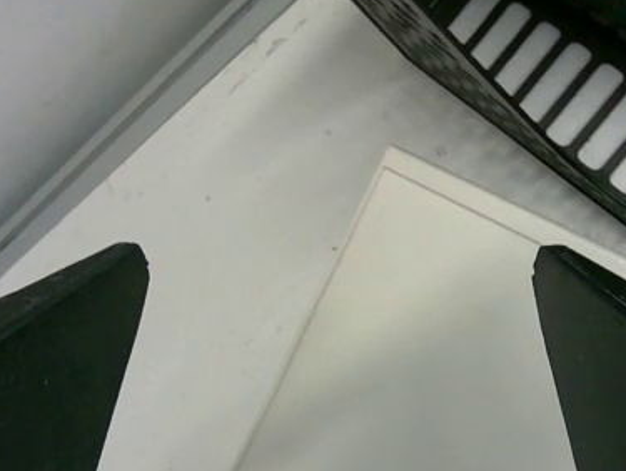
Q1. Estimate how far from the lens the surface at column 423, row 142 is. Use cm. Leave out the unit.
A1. 42.7

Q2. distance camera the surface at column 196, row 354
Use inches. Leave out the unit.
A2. 19.2

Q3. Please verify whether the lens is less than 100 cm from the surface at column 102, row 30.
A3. yes

